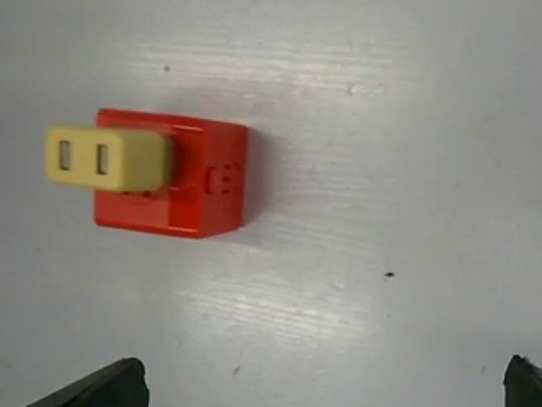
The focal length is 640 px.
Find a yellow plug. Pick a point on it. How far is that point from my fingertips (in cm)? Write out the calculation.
Where the fingertips would meet: at (321, 375), depth ≈ 14.9 cm
Yellow plug: at (100, 159), depth ≈ 27.1 cm
Forward = object depth - fingertip depth = 27.1 - 14.9 = 12.2 cm
Right of the fingertips ≈ -9.8 cm
Down from the fingertips ≈ -7.7 cm
Total distance = √(forward² + right² + down²) = √(12.2² + (-9.8)² + (-7.7)²) = 17.4 cm
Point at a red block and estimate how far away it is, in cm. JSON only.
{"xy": [203, 201], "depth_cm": 31.4}
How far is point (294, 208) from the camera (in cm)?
36.2
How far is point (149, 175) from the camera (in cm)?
28.8
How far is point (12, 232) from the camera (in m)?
0.406
